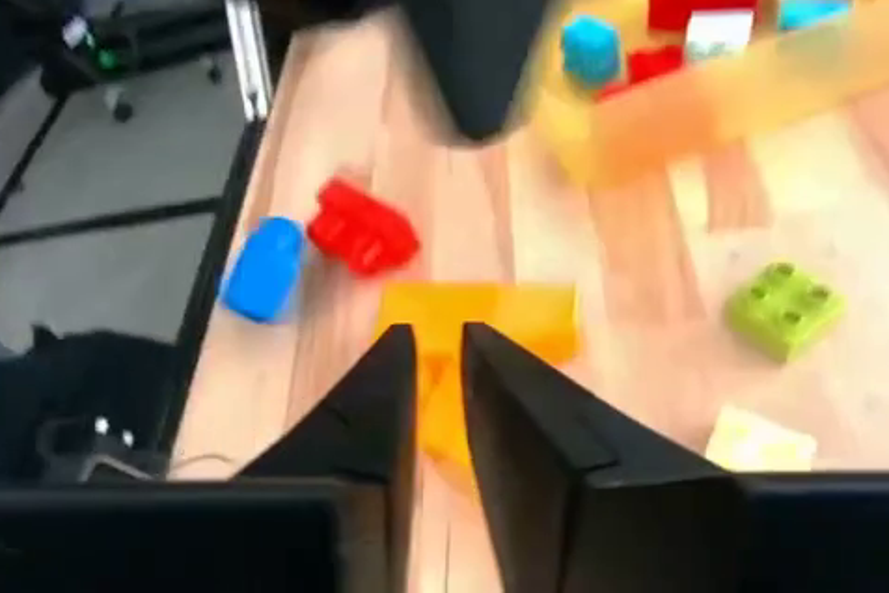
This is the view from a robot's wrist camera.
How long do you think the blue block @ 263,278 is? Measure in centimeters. 6.1
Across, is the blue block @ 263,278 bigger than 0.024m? Yes
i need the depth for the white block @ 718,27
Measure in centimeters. 34.7
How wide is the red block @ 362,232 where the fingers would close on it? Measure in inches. 1.5
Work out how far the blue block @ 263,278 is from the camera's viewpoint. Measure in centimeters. 34.8
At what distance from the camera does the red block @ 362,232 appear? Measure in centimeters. 34.3
